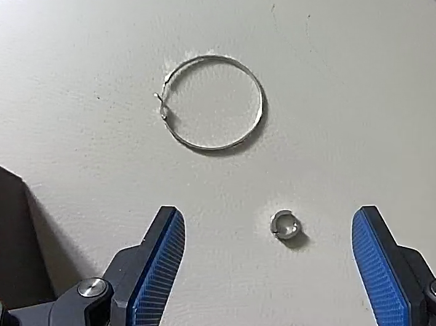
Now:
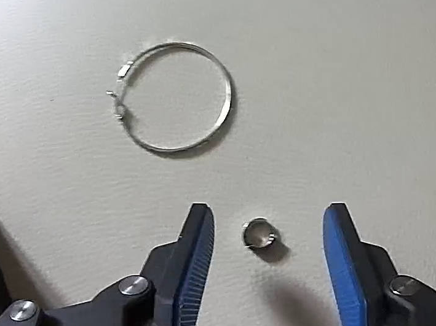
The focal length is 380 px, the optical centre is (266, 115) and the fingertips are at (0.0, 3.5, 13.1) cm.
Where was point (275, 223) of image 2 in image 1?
[298, 215]
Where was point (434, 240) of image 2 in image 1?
out of view
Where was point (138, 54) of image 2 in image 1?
[180, 63]
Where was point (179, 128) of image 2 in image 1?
[217, 130]
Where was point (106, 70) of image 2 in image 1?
[148, 75]
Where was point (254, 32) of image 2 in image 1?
[284, 51]
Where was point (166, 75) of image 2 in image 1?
[206, 83]
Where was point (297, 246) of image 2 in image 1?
[316, 235]
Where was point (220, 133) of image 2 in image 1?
[253, 136]
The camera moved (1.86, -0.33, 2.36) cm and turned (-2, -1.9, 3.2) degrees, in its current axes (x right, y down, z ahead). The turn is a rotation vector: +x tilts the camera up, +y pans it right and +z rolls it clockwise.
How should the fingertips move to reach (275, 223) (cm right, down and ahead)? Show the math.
Same point in image 1: (298, 215)
Lens distortion: small
With the camera's turn undone = (298, 215) rotated by (2, 1.9, -3.2) degrees = (316, 199)
Shift in x = 316 − 275 = 41 px
Pixels from centre = 316 − 266 = 50 px
Depth = (focal length × move right − pixels from centre × move ahead) ÷ shift = (380 × 1.86 − 50 × 2.36) ÷ 41 = (706.8 − 118) ÷ 41 = 588.8 ÷ 41 = 14.4 cm
Right of the camera = (x − centre x) × depth ÷ focal length = (275 − 266) × 14.4 ÷ 380 = 0.3 cm
Down from the camera = (y − centre y) × depth ÷ focal length = (223 − 115) × 14.4 ÷ 380 = 4.1 cm
From the fingertips = (right, down, depth) − fingertips = (0.3, 4.1, 14.4) − (0.0, 3.5, 13.1) = (0.3, 0.6, 1.3) cm
Between the fingers? maybe
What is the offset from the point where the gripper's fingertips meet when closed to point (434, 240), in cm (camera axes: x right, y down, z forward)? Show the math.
Same point in image 1: out of view, so can't triangulate
Depth ≈ 14.1 cm
Right of the camera ≈ 7.0 cm
Down from the camera ≈ 5.2 cm
From the fingertips = (right, down, depth) − fingertips = (7.0, 5.2, 14.1) − (0.0, 3.5, 13.1) = (7.0, 1.7, 1.0) cm
Between the fingers? no
